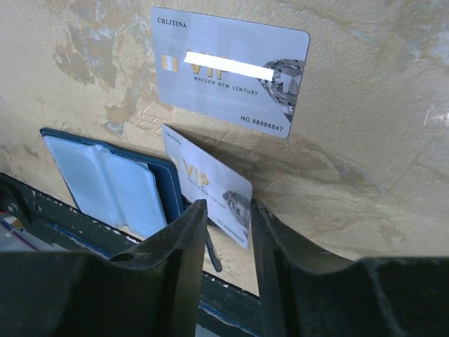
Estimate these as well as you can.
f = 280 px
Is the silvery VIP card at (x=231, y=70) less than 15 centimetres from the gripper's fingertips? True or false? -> True
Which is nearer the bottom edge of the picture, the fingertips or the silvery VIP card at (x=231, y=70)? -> The fingertips
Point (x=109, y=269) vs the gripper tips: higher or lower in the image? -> Lower
